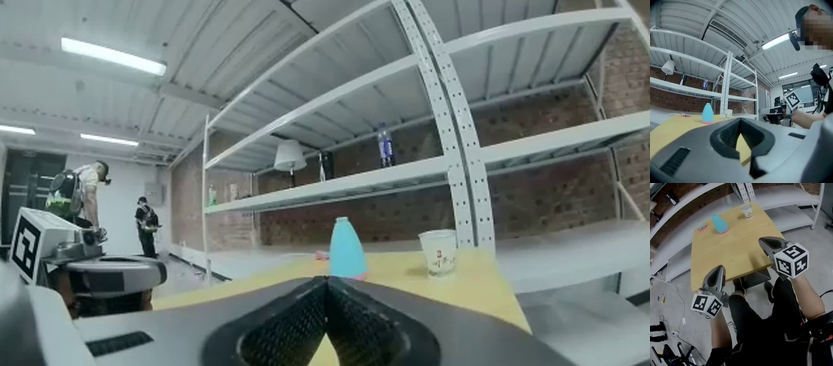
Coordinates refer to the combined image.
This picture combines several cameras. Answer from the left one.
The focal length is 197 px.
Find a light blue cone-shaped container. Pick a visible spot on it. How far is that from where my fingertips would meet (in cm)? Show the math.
Where the fingertips would meet: pixel (315, 273), depth ≈ 10.7 cm
Light blue cone-shaped container: pixel (347, 247), depth ≈ 40.5 cm
Forward = object depth − fingertip depth = 40.5 − 10.7 = 29.8 cm
Right of the fingertips ≈ 4.9 cm
Down from the fingertips ≈ 9.1 cm
Total distance = √(forward² + right² + down²) = √(29.8² + 4.9² + 9.1²) = 31.5 cm
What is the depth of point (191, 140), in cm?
416.9
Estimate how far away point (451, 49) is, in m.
0.586
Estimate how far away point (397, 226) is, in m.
1.299
